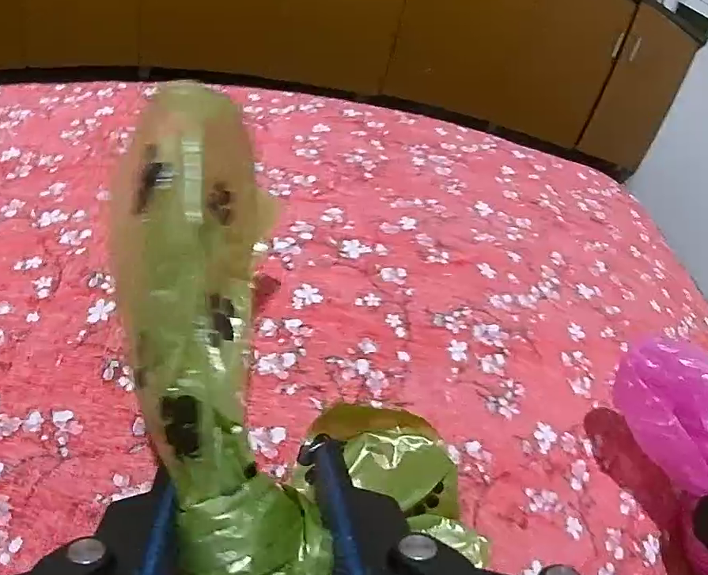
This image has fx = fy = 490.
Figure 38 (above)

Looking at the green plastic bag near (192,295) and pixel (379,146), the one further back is pixel (379,146).
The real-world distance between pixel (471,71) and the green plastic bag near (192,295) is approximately 160cm.
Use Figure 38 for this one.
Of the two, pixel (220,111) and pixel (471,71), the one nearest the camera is pixel (220,111).
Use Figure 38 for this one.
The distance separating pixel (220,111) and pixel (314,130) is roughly 19cm.
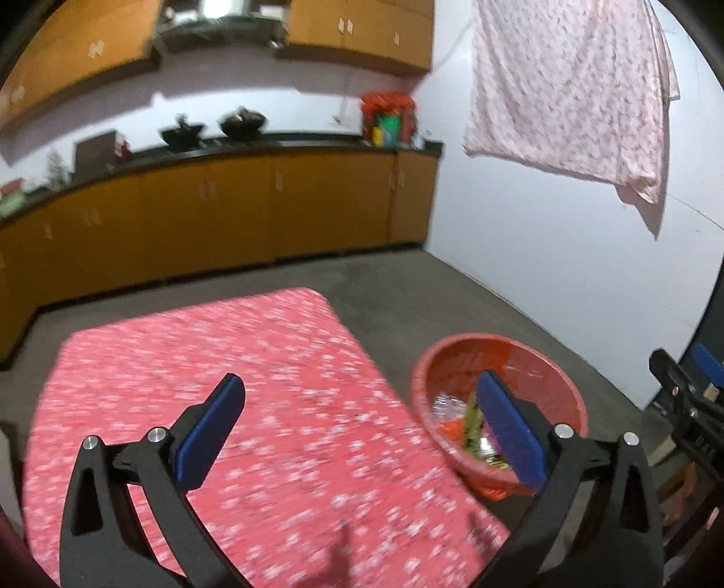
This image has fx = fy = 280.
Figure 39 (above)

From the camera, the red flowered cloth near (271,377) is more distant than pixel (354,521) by 15cm.
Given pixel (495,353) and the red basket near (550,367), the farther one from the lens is pixel (495,353).
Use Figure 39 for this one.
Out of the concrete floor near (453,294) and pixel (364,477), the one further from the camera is the concrete floor near (453,294).
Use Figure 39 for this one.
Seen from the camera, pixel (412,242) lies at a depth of 216cm.
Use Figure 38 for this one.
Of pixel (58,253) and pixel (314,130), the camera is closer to pixel (58,253).
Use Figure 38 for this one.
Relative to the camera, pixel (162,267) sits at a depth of 9cm.
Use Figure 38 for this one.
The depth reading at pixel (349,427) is 13cm.
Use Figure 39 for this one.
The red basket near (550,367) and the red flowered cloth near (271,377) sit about 43cm from each other.
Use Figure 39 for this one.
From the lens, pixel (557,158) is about 100cm away.
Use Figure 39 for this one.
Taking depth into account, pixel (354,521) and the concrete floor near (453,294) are 151cm apart.
